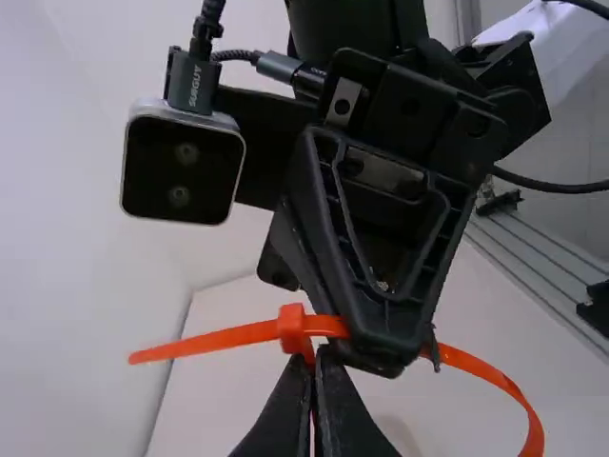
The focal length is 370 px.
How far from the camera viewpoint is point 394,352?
0.077m

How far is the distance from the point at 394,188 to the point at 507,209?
0.814 metres

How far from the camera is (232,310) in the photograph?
854 millimetres

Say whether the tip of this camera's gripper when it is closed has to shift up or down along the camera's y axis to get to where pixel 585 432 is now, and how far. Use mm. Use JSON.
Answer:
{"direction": "down", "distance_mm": 196}

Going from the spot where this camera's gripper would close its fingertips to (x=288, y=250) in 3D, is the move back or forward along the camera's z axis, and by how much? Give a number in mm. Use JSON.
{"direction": "forward", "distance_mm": 25}

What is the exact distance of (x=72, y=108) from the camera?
712 mm

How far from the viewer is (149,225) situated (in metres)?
0.873

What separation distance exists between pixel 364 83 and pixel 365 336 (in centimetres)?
10.0

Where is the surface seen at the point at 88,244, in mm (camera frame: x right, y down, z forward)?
(-382, 21, 626)

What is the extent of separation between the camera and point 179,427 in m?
0.595

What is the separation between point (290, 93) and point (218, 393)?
24.14 inches

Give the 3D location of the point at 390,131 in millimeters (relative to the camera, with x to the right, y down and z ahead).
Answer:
(30, -39, 143)

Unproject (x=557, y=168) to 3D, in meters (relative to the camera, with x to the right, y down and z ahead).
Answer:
(0.642, -0.168, 0.966)

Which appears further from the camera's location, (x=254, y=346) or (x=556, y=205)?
(x=556, y=205)

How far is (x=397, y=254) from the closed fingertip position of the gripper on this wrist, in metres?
0.057

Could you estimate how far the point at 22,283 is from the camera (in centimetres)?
47.1

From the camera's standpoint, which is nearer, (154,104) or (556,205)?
(154,104)

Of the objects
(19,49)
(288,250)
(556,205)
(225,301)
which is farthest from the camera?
(556,205)

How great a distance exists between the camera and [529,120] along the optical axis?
21.4 cm

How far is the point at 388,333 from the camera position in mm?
78

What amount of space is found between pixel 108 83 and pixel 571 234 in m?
1.237

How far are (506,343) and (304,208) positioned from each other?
0.568m

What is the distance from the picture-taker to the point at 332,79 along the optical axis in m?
0.140

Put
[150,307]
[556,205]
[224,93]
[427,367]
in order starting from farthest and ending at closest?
[556,205] → [150,307] → [427,367] → [224,93]

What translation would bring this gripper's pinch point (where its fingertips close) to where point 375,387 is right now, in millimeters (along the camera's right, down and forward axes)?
(94, 199, 463)

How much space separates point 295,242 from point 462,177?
0.068 meters
